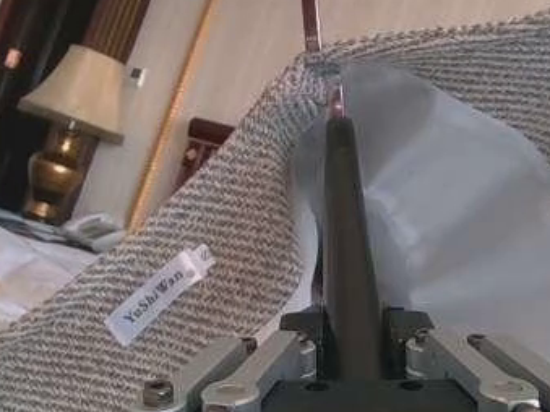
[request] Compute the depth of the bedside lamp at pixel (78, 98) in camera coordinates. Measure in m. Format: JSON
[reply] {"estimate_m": 2.56}
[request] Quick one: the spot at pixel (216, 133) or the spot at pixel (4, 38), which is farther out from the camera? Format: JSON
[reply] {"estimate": "spot at pixel (4, 38)"}
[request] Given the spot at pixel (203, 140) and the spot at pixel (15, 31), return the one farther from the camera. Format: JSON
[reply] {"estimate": "spot at pixel (15, 31)"}
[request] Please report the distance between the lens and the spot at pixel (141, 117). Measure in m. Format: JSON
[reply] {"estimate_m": 2.81}
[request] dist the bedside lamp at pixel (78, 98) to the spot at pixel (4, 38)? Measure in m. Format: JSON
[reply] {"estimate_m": 1.35}
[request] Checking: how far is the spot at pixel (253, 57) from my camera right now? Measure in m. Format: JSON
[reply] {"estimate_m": 2.54}
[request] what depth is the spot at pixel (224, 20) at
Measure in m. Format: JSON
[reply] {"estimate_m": 2.66}
